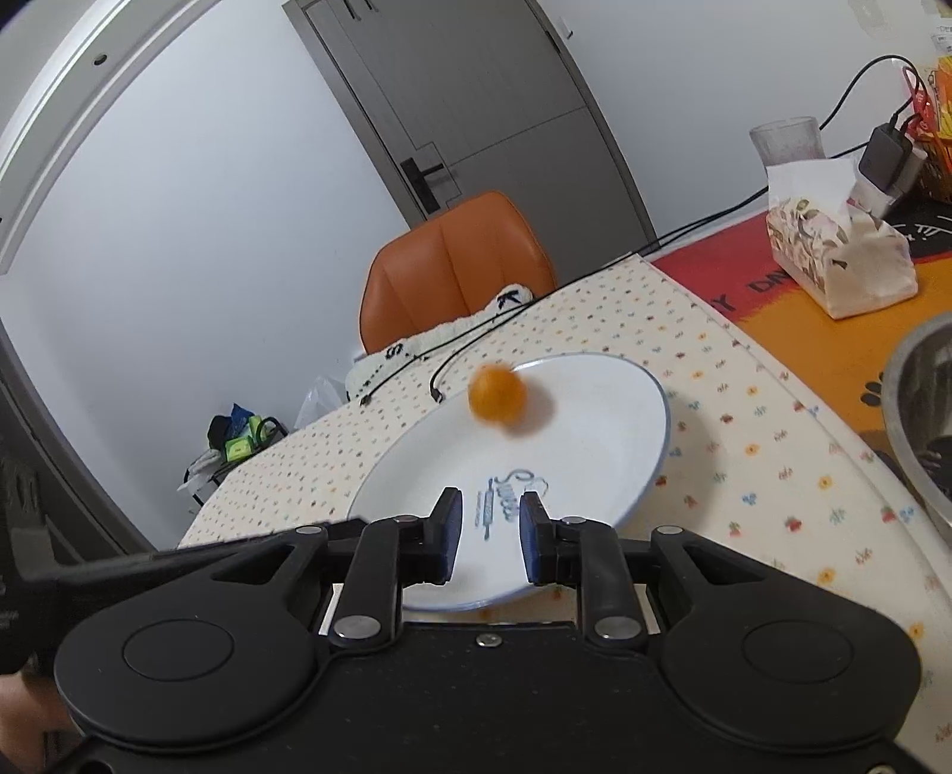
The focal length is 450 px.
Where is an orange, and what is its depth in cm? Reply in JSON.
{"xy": [497, 390], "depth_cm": 30.3}
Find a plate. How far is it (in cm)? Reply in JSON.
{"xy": [589, 442], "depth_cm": 26.5}
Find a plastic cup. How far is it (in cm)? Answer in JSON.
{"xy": [788, 140], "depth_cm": 28.8}
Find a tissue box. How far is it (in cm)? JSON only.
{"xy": [844, 256], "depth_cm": 21.7}
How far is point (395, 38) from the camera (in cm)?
128.1
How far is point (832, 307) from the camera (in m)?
0.236
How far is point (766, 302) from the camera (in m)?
0.307
